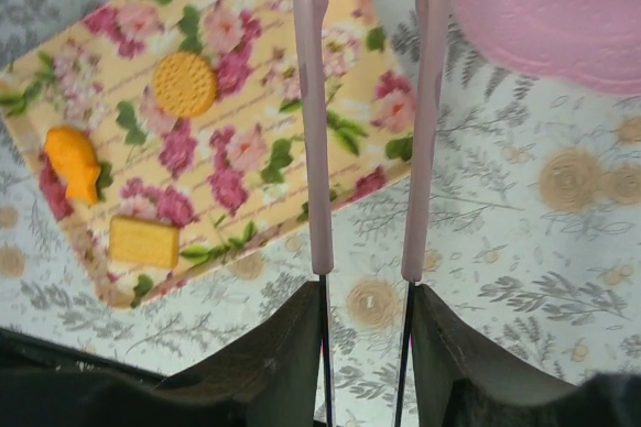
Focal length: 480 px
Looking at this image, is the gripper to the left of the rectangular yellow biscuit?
no

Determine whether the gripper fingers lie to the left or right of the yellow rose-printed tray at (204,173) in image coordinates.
right

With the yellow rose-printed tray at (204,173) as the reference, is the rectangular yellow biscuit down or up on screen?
down

